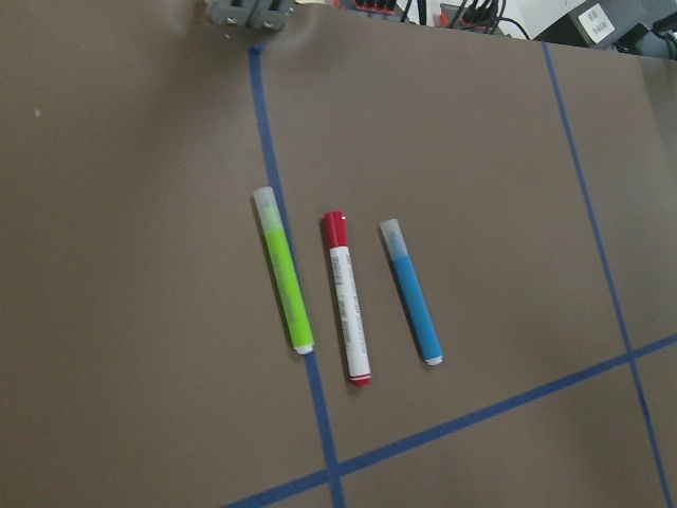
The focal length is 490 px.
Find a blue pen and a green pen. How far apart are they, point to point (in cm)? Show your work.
Blue pen: at (431, 351), depth ≈ 42.0 cm
Green pen: at (264, 196), depth ≈ 38.3 cm
Difference in the image plane ≈ 18.8 cm
Depth difference = 42.0 - 38.3 = 3.7 cm
Straight-line distance = sqrt(difference in the image plane^2 + depth difference^2) = sqrt(18.8^2 + 3.7^2) = 19.2 cm
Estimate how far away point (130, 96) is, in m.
0.361
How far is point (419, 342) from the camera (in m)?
0.431
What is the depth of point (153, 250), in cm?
34.5
